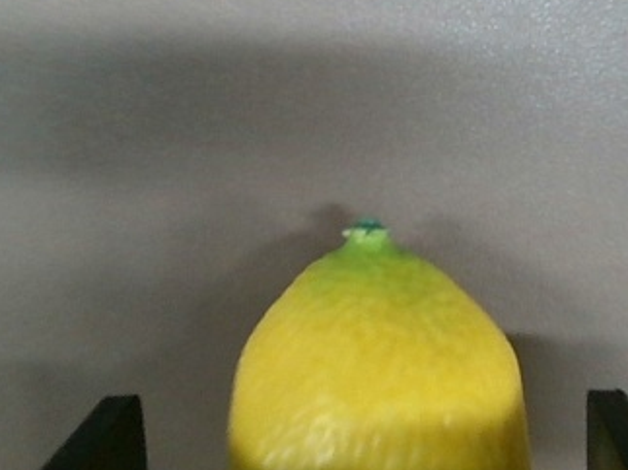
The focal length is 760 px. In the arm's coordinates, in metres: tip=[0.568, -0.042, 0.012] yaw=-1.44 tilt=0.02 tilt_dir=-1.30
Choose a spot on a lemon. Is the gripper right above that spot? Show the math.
Lemon: pixel (380, 418)
Going straight down, the gripper lands at: (367, 402)
Error right in the picture: about 0.004 m
Error up in the picture: about 0.017 m (measured in the arm's xy plane; from this camera angle, the point appears below the landing spot)
Picture right, in the arm's axes = (cos(yaw), sin(yaw)) = (cos(-1.44), sin(-1.44)) = (0.130, -0.991)
Picture up, in the arm's axes = (-sin(yaw), cos(yaw)) = (0.991, 0.130)
Move = error right * picture right + error up * picture up = 0.004 * (0.130, -0.991) + 0.017 * (0.991, 0.130) = (0.017, -0.002) m
Target = tip + move = (0.568, -0.042) + (0.017, -0.002) = (0.585, -0.044) m
Length of the move = sqrt(0.017^2 + (-0.002)^2) = 0.017 m
Lined up (within 0.02 m)? 0.017 < 0.02, so yes
